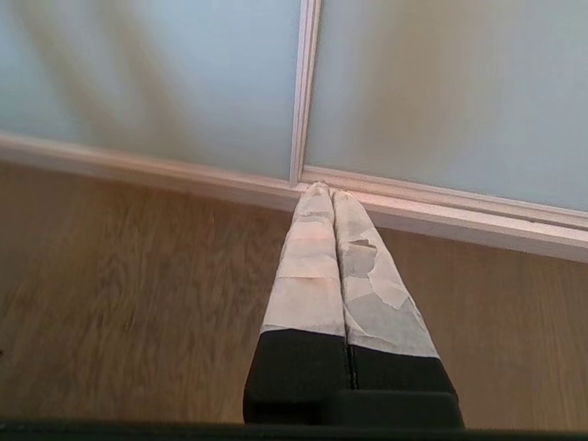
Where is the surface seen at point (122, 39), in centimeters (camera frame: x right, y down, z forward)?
(-21.9, -23.1, 49.8)

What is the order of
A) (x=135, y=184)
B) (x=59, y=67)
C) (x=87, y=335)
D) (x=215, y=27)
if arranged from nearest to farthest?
1. (x=215, y=27)
2. (x=59, y=67)
3. (x=87, y=335)
4. (x=135, y=184)

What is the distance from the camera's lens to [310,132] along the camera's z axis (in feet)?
1.97

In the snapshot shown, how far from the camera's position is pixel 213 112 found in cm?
59.9

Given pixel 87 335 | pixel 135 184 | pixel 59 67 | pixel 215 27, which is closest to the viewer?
pixel 215 27

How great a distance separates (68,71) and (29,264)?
0.38 meters

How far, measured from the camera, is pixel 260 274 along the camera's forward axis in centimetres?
75.4

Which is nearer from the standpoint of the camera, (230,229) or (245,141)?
(245,141)

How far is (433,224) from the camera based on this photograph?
0.77 metres

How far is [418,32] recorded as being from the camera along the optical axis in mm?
412

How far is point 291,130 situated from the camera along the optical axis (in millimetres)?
612

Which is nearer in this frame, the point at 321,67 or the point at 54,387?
the point at 321,67

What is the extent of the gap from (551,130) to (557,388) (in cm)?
47.8

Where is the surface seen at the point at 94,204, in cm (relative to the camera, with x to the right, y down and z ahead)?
(-40.6, -3.2, 79.5)

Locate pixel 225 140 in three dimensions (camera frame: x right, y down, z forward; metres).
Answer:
(-0.115, -0.134, 0.660)

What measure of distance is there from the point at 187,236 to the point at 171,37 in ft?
1.30

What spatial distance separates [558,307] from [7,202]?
1.11 metres

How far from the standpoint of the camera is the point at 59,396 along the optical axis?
0.64 meters

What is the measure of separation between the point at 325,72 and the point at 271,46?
0.243ft

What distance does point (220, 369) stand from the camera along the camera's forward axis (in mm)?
678

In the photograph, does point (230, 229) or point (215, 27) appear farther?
point (230, 229)

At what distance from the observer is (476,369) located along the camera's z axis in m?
0.70

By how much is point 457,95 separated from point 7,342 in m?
0.81
